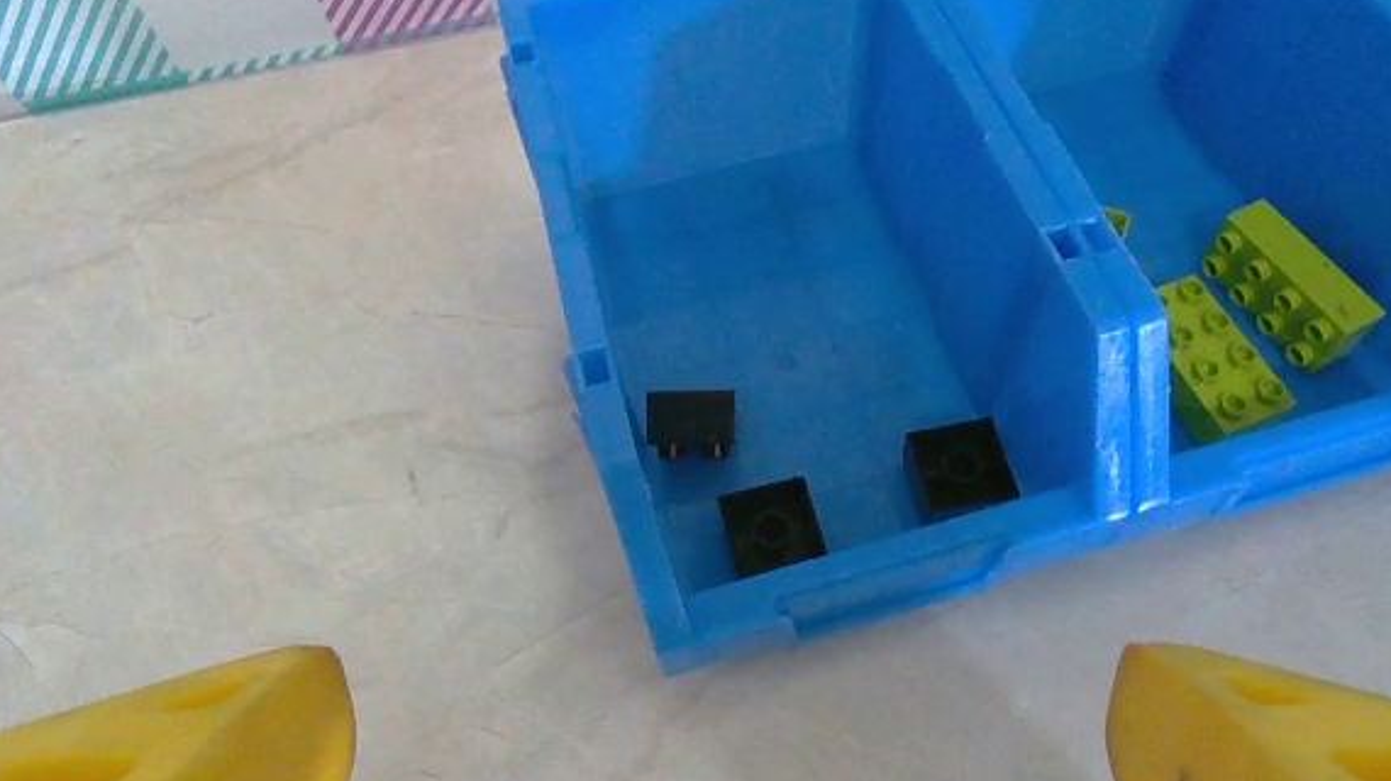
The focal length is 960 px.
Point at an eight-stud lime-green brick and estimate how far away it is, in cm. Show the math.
Position in the image: (1306, 303)
Edges: (1222, 228), (1351, 348)
Span in pixels = √((1351 − 1222)² + (348 − 228)²) = 176 px
Real span ≈ 6.4 cm
Distance from the camera = focal length × real span ÷ span in pixels = 960 × 6.4 ÷ 176 = 34.9 cm
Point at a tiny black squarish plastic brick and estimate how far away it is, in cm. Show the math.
Position in the image: (769, 518)
Edges: (729, 538), (813, 513)
Span in pixels = √((813 − 729)² + (538 − 513)²) = 88 px
Real span ≈ 3.0 cm
Distance from the camera = focal length × real span ÷ span in pixels = 960 × 3.0 ÷ 88 = 32.7 cm
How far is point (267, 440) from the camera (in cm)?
38.6
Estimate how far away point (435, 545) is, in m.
0.359
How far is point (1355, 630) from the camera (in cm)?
32.5
